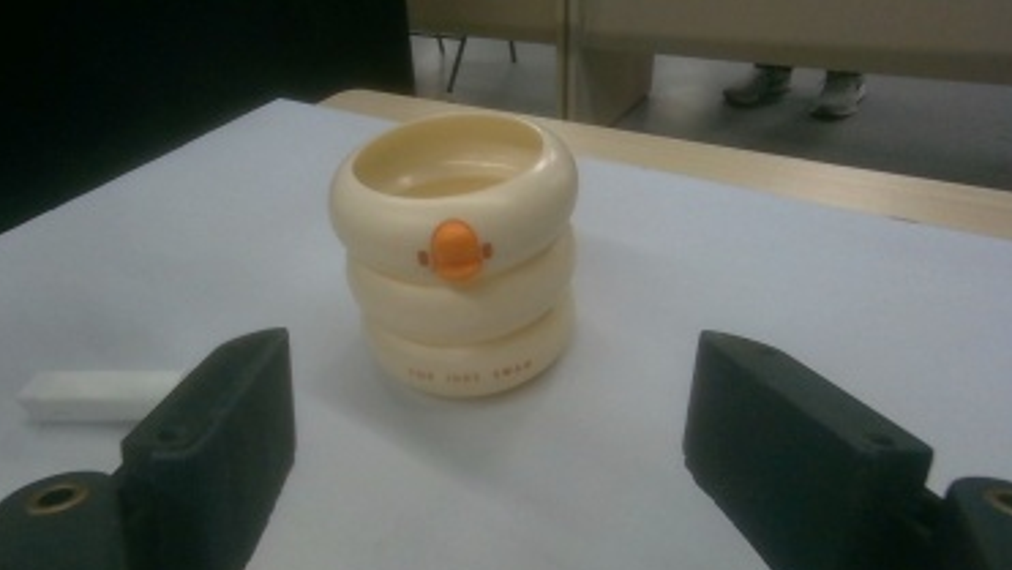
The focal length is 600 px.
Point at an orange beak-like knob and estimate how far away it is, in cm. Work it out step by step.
Pixel: (454, 249)
Edge pixels: (433, 231), (476, 274)
Size in the image = √((476 - 433)² + (274 - 231)²) = 61 px
Physical size ≈ 2.1 cm
Depth = focal length · physical size / size in the image = 600 · 2.1 / 61 = 20.7 cm
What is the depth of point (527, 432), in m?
0.26
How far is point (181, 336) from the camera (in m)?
0.33
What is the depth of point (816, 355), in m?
0.27
